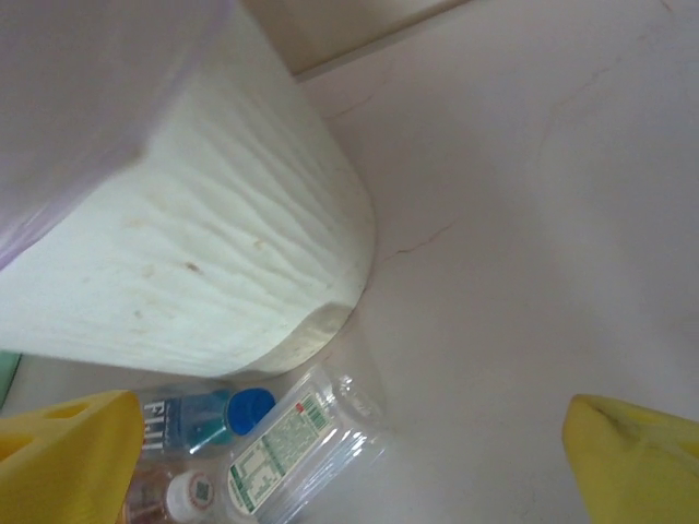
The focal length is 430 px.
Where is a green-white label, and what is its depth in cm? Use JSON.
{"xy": [256, 474], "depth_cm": 24.5}
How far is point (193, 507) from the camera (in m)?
0.279
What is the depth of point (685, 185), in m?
0.252
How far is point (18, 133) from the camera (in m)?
0.116
